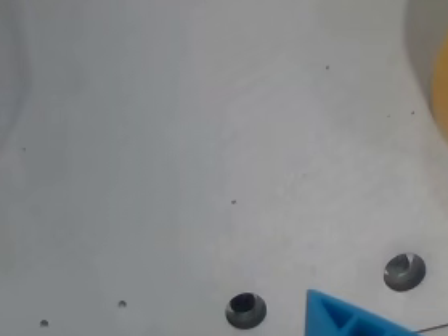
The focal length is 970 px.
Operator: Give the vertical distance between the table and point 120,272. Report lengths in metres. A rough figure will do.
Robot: 0.00 meters
